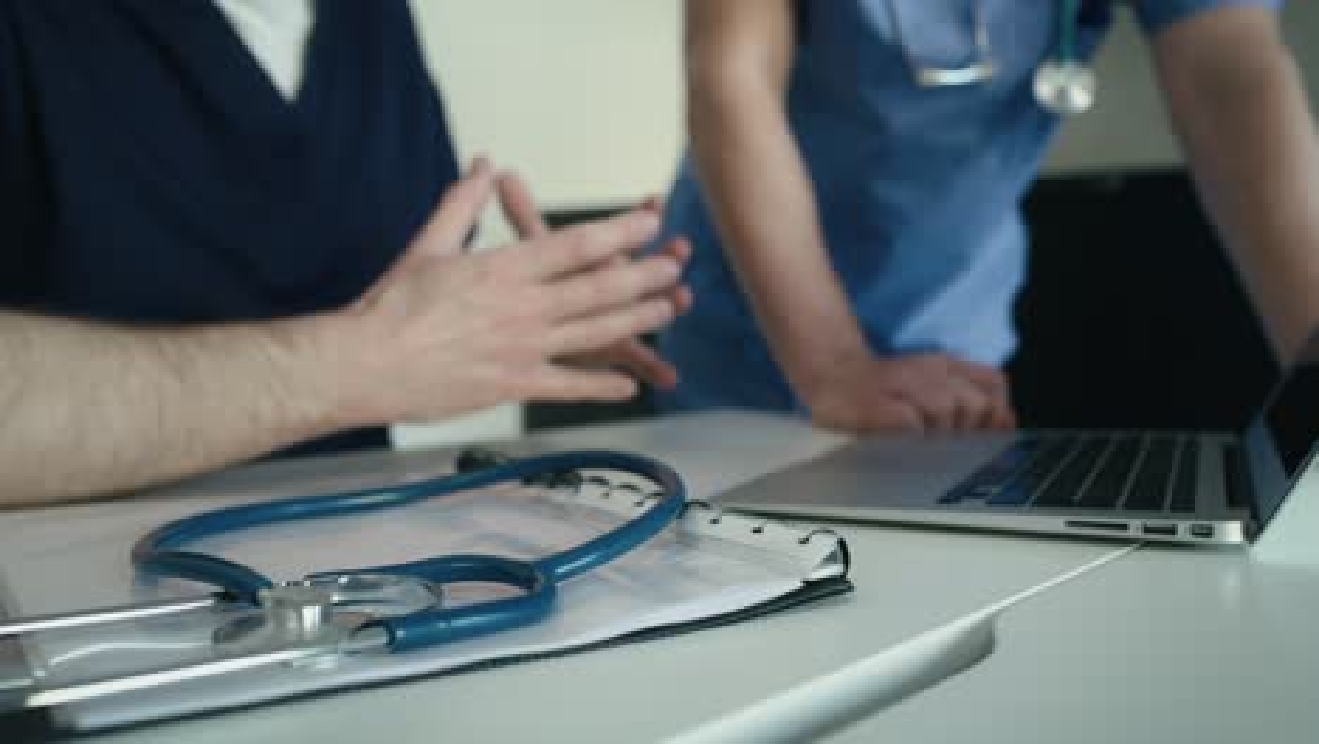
Prompt: Tell me how far it is between the laptop keyboard at 1089,474 and the blue stethoscope tubing at 432,570. Give it in inches. Answer in JSON.
Response: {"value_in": 16.2}

Prompt: Could you check which is nearer to the camera, the blue stethoscope tubing at 432,570 or the laptop keyboard at 1089,474? Answer in JSON.
Response: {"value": "blue stethoscope tubing"}

